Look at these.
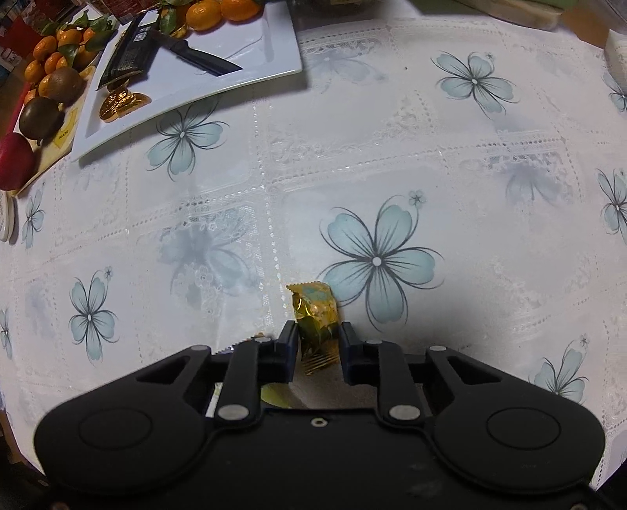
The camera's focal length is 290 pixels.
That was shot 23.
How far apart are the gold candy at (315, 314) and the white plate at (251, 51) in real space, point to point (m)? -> 0.233 m.
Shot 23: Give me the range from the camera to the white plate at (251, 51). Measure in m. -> 0.209 m.
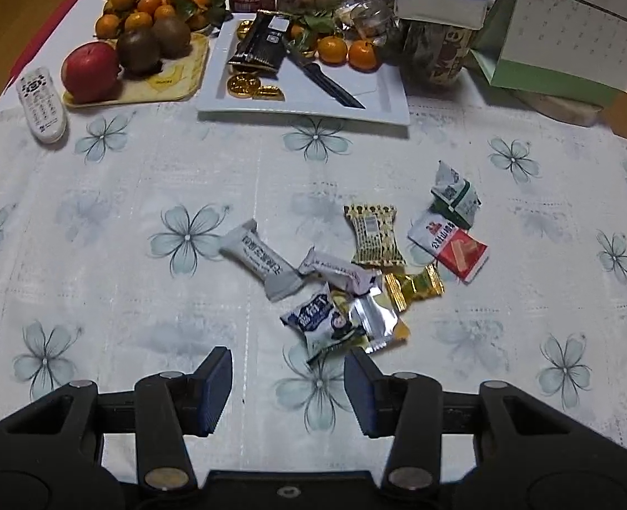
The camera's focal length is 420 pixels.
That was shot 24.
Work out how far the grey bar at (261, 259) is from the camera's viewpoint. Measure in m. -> 0.353 m.
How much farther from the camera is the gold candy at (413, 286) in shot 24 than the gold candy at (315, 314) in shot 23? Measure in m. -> 0.222 m.
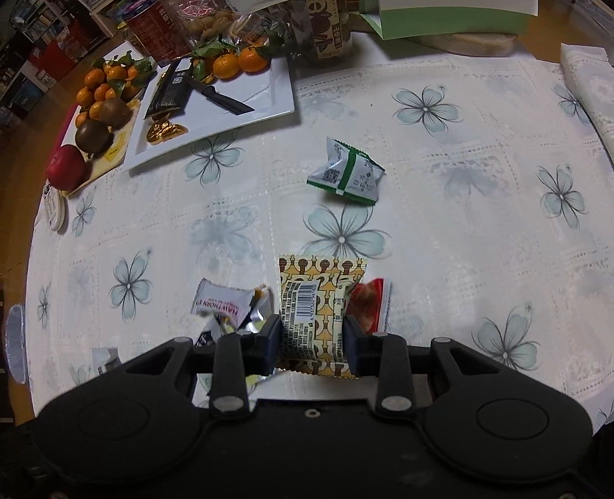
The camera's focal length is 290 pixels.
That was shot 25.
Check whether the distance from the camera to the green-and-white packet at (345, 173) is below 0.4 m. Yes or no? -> Yes.
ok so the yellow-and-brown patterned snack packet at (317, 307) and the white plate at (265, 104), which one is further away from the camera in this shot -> The white plate.
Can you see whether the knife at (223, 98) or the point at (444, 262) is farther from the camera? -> The knife at (223, 98).
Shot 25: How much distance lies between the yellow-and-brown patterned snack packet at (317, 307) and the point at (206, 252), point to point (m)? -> 0.179 m.
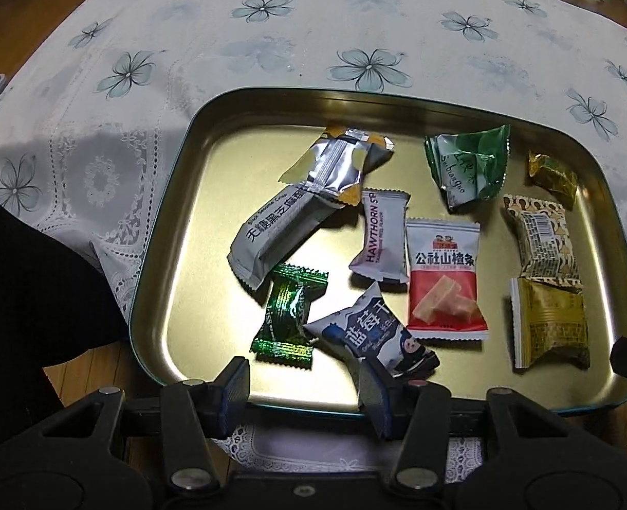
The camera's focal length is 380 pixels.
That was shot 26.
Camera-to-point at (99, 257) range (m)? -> 0.268 m.
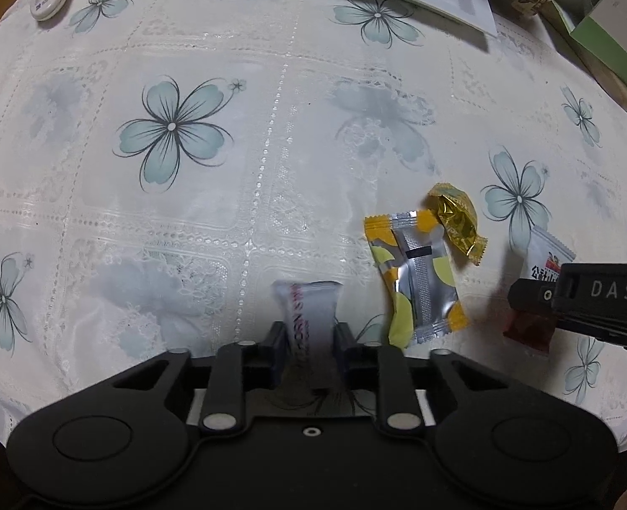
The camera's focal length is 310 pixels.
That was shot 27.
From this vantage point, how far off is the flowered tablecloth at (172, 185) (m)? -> 0.166 m.
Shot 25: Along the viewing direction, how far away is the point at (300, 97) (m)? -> 0.307 m.
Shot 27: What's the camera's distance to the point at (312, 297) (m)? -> 0.151 m.
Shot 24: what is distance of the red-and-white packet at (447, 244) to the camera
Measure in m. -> 0.394 m.
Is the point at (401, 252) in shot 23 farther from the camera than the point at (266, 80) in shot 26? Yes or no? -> No.
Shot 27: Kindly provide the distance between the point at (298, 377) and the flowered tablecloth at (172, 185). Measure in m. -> 0.133 m.
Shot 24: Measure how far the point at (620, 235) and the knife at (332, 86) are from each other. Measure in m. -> 0.429 m.
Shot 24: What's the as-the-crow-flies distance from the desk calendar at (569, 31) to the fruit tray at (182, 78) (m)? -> 0.520 m.
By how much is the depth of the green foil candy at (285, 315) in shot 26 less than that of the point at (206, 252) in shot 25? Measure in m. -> 0.073 m.
